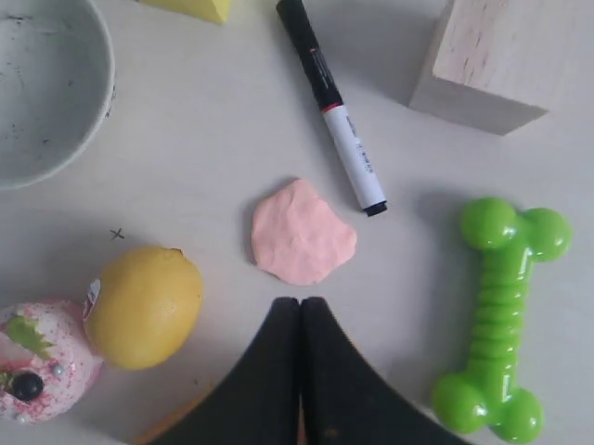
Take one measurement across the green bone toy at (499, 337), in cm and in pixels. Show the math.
True size ≈ 11.7 cm
Opposite edges: (485, 424), (520, 213)
Size in the image = sqrt((520 - 485)^2 + (424 - 213)^2) = 214 px
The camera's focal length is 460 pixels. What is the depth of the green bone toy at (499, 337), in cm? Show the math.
Distance from the camera = focal length * true size / size in the image = 460 * 11.7 / 214 = 25.1 cm
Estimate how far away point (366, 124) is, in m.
0.293
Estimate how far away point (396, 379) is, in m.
0.280
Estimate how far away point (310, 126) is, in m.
0.295
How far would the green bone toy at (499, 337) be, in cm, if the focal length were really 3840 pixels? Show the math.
Distance from the camera = focal length * true size / size in the image = 3840 * 11.7 / 214 = 209.9 cm
